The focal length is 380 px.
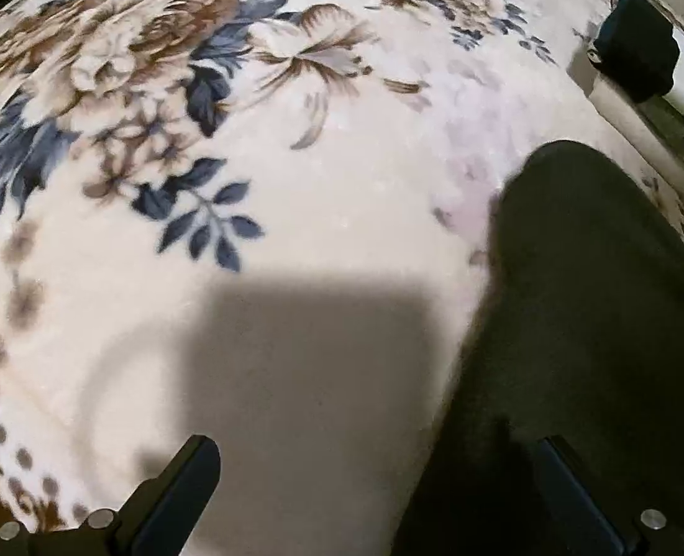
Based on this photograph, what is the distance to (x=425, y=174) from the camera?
0.218 metres

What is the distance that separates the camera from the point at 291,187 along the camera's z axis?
0.661 ft

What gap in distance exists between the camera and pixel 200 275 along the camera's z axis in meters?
0.179

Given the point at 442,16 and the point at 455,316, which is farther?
the point at 442,16

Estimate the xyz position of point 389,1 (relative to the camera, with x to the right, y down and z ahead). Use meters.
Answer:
(0.035, -0.245, 0.268)

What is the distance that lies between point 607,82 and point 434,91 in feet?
0.718

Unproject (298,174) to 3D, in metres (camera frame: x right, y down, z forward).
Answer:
(-0.024, -0.057, 0.205)

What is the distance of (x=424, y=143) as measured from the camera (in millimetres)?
224

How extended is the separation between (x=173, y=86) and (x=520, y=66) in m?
0.273

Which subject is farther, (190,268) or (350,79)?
(350,79)

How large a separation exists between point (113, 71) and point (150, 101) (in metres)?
0.059

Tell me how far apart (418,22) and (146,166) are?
0.775ft

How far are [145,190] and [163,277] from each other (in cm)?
5.5

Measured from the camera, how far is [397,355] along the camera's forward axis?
182mm

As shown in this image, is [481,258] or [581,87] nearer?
[481,258]

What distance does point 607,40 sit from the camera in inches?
9.49

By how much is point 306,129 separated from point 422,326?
0.132 meters

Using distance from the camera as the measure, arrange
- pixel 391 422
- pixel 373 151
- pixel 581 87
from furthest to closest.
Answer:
pixel 581 87 > pixel 373 151 > pixel 391 422

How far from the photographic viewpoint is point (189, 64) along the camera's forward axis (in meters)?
0.224

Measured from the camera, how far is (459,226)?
0.211m

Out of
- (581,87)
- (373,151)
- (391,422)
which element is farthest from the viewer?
(581,87)

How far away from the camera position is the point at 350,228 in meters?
0.199

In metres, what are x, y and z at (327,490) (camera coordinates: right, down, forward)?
(-0.008, 0.096, 0.154)
